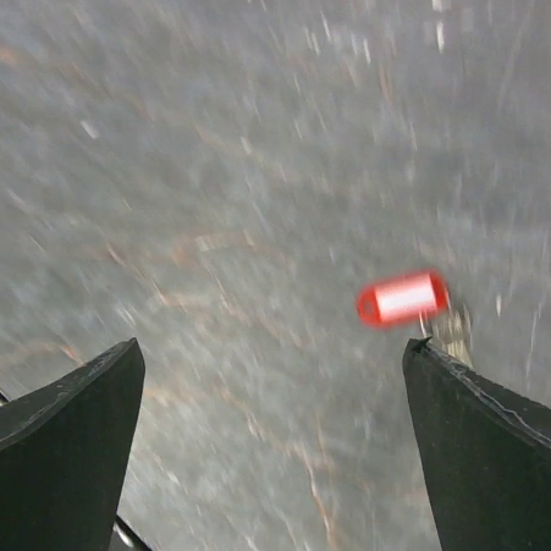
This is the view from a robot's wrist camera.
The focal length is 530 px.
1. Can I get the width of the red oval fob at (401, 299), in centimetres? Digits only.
2.5
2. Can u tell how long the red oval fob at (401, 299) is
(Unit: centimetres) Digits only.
4.8
